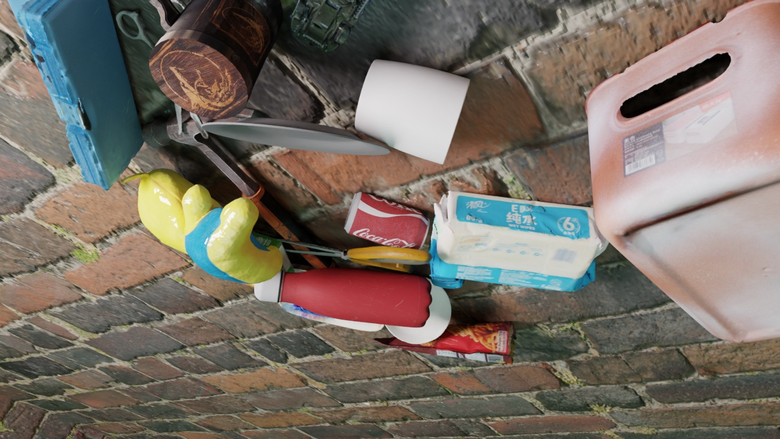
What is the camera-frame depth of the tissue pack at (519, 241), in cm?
66.6
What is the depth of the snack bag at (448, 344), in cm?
88.9
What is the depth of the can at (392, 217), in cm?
69.0
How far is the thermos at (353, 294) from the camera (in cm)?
76.9
